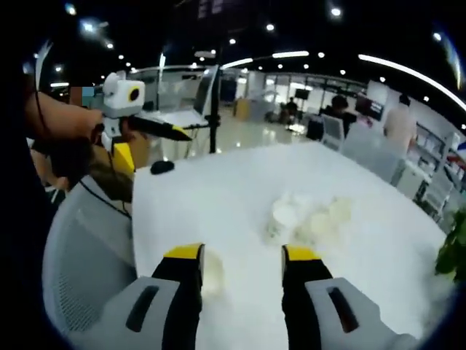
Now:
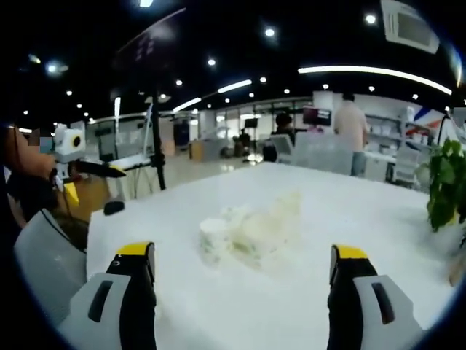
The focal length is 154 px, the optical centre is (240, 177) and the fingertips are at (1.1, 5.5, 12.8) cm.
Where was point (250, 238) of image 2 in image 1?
[315, 235]
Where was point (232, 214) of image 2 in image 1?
[295, 202]
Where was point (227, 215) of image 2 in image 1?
[291, 203]
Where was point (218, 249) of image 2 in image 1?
[282, 237]
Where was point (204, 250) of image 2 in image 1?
[270, 235]
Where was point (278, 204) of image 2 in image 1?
[335, 205]
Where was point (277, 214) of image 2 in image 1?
[336, 216]
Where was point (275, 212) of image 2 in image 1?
[334, 213]
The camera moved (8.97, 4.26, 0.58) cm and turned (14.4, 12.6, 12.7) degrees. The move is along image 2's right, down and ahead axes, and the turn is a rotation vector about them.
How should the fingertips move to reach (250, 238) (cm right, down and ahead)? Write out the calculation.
In image 1: (315, 235)
Lens distortion: too large to triangulate
Depth ≈ 23.0 cm
Right of the camera ≈ 1.6 cm
Down from the camera ≈ 9.7 cm
From the fingertips = (right, down, depth) − fingertips = (1.6, 9.7, 23.0) − (1.1, 5.5, 12.8) = (0.5, 4.2, 10.2) cm
Between the fingers? no
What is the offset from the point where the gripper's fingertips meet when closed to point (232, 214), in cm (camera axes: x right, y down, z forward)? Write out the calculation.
In image 1: (295, 202)
Lens distortion: too large to triangulate
Depth ≈ 34.9 cm
Right of the camera = (x − centre x) × depth / focal length = (232 − 240) × 34.9 / 154 = -1.8 cm
Down from the camera = (y − centre y) × depth / focal length = (214 − 177) × 34.9 / 154 = 8.4 cm
From the fingertips = (right, down, depth) − fingertips = (-1.8, 8.4, 34.9) − (1.1, 5.5, 12.8) = (-2.9, 2.9, 22.1) cm
Between the fingers? no
